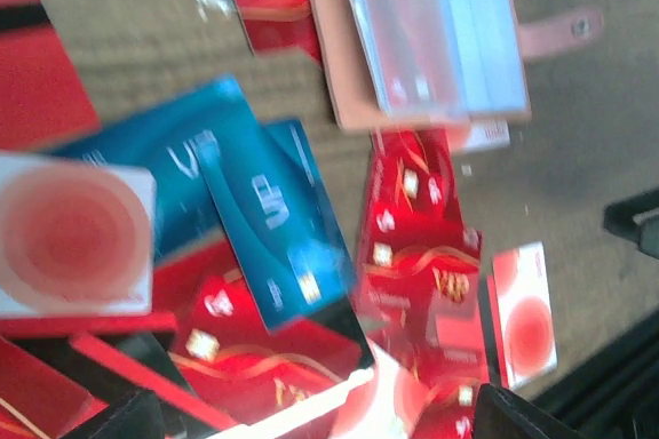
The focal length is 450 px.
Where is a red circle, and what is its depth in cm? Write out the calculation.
Position in the image: (529, 333)
Endpoints: (524, 300), (532, 374)
Size in pixels = √((532 - 524)² + (374 - 300)²) = 74 px
Physical size ≈ 5.0 cm
Distance from the camera = focal length · physical size / size in pixels = 450 · 5.0 / 74 = 30.4 cm
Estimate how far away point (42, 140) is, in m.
0.156
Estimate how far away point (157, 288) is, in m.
0.174
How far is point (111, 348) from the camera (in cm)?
16.4
